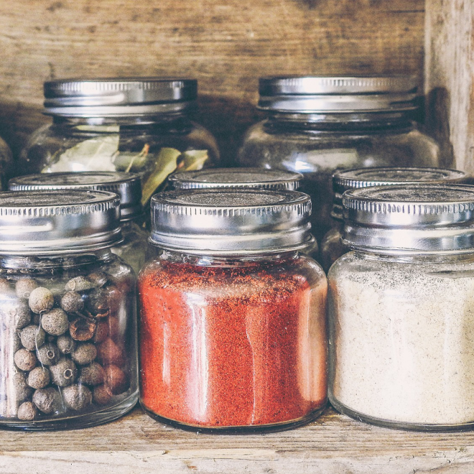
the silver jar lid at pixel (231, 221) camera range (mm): 317
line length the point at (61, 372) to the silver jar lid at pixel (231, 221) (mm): 67
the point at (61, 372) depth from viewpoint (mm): 322
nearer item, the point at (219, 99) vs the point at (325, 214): point at (325, 214)
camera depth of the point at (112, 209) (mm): 334
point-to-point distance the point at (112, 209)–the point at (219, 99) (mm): 147
